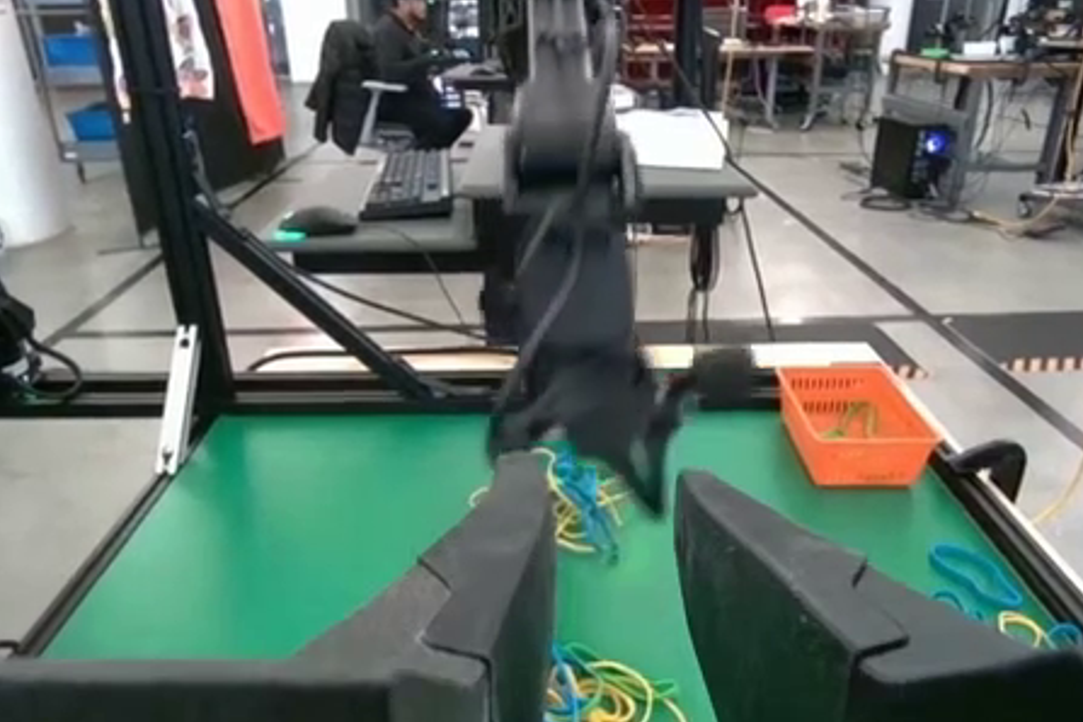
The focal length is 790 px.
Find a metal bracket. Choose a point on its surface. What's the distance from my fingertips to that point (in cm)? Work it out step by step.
Where the fingertips would meet: pixel (622, 497), depth ≈ 10.9 cm
Metal bracket: pixel (185, 345), depth ≈ 78.4 cm
Ahead = object depth - fingertip depth = 78.4 - 10.9 = 67.5 cm
Right of the fingertips ≈ -37.0 cm
Down from the fingertips ≈ -3.6 cm
Total distance = √(ahead² + right² + down²) = √(67.5² + (-37.0)² + (-3.6)²) = 77.1 cm
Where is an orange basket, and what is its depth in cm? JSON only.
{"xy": [832, 408], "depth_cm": 81.5}
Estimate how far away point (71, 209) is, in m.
4.421
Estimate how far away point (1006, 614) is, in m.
0.559
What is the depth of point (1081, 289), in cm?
340.8
